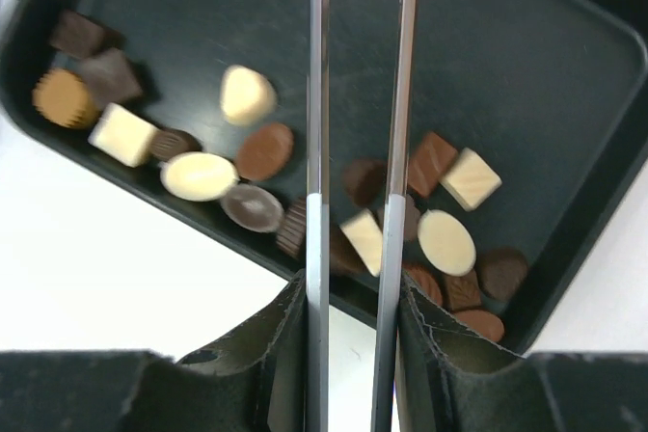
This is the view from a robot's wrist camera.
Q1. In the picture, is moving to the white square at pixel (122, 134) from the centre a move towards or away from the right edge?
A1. away from

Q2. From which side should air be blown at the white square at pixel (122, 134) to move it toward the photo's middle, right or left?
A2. left

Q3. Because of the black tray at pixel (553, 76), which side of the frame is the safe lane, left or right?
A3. left

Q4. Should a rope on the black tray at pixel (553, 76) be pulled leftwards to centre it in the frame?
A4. yes

